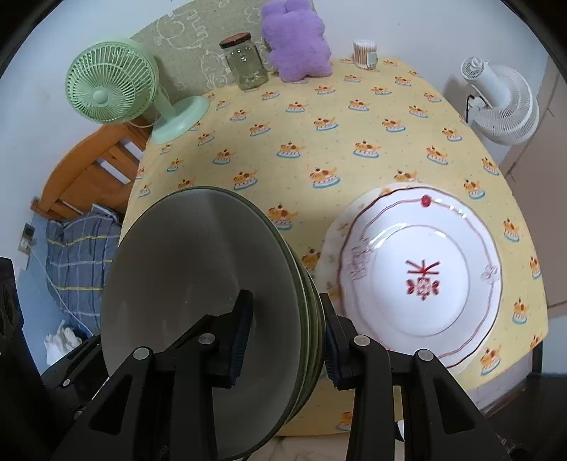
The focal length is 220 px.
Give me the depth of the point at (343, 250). About 18.8cm
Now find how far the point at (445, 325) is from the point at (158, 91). About 63.6cm
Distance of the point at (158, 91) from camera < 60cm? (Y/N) Y
